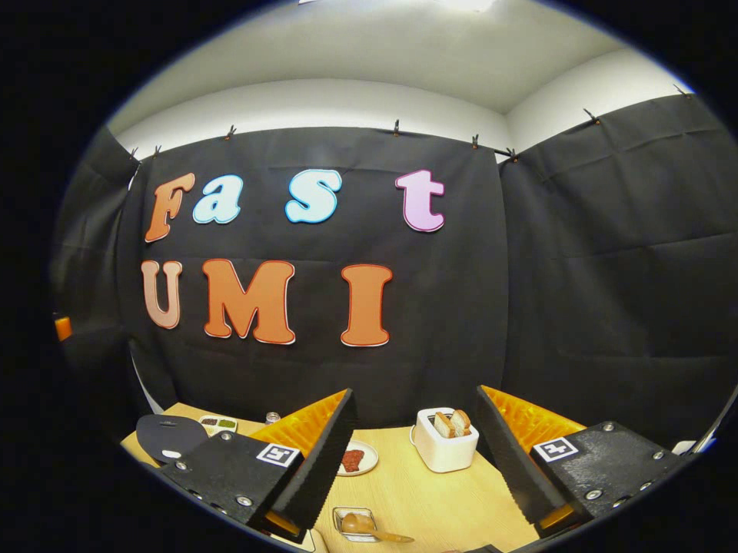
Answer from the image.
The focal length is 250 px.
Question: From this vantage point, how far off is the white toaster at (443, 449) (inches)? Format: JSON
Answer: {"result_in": 17.0}

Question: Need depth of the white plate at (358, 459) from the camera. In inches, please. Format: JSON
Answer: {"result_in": 20.6}

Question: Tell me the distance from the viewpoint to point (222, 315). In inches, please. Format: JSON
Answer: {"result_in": 30.2}

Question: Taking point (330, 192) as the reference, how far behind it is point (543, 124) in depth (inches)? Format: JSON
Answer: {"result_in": 11.5}

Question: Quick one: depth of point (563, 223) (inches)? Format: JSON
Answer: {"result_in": 26.2}

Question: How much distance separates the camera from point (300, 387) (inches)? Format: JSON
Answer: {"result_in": 30.6}

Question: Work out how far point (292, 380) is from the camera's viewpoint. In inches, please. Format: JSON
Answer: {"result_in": 30.7}

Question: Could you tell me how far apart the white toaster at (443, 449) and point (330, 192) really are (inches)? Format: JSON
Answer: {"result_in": 38.3}

